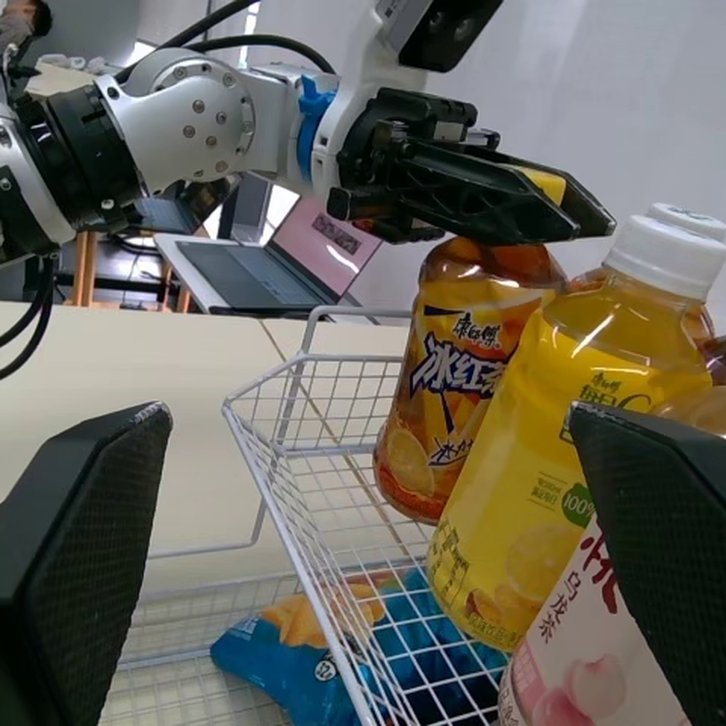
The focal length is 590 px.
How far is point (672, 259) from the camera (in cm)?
17.9
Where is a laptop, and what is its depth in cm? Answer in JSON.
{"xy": [259, 276], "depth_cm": 121.8}
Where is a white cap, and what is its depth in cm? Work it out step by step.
Position in the image: (669, 257)
Endpoints: (617, 239), (715, 274)
Apparent size = √((715 - 617)² + (274 - 239)²) = 104 px
Real size ≈ 3.2 cm
Distance = focal length · real size / apparent size = 590 · 3.2 / 104 = 18.2 cm
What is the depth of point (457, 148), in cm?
26.4
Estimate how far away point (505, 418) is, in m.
0.21
